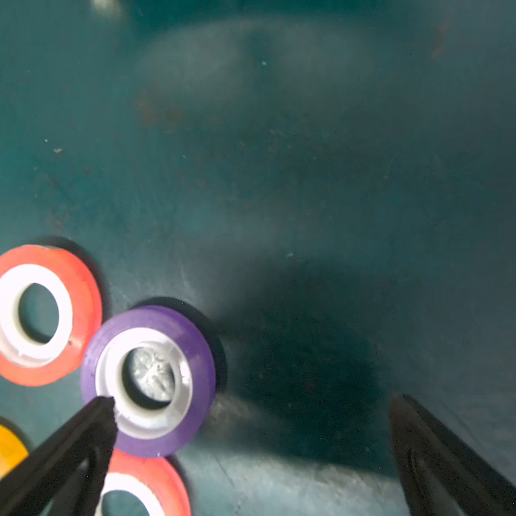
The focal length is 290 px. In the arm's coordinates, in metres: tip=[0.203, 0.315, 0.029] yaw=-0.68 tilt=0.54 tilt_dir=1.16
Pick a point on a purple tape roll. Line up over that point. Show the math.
Purple tape roll: pixel (155, 432)
Where the gripper would land: (261, 394)
Error right in the picture ~ -0.040 m
Error up in the picture ~ -0.011 m
Picture right, in the arm's axes = (cos(yaw), sin(yaw)) = (cos(-0.68), sin(-0.68)) = (0.778, -0.629)
Picture up, in the arm's axes = (-sin(yaw), cos(yaw)) = (0.629, 0.778)
Move = error right * picture right + error up * picture up = -0.040 * (0.778, -0.629) + (-0.011) * (0.629, 0.778) = (-0.038, 0.017) m
Goal = tip + move = (0.203, 0.315) + (-0.038, 0.017) = (0.165, 0.332) m
Length of the move = sqrt((-0.038)**2 + 0.017**2) = 0.042 m
Already lined up (within 0.02 m)? 0.042 >= 0.02, so no
